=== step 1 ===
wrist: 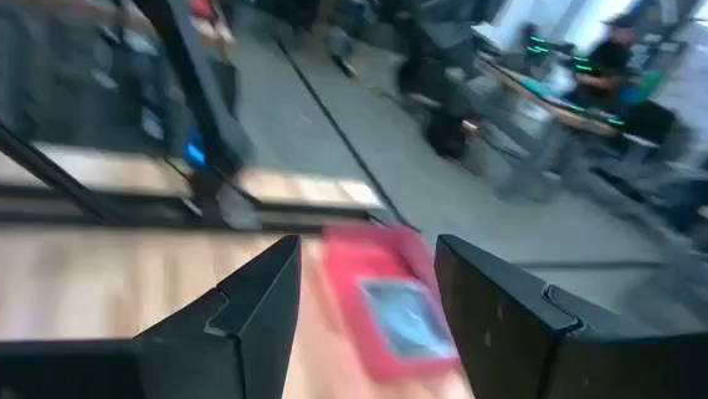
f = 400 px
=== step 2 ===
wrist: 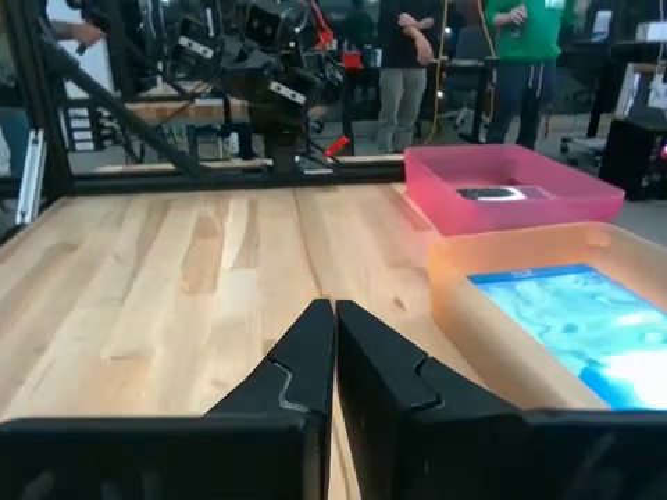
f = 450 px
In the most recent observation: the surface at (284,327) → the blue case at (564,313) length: 0.22 m
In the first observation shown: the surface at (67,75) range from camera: 1.96 m
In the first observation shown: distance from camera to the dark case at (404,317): 0.64 m
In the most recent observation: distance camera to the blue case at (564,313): 0.35 m
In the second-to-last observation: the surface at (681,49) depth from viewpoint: 3.75 m
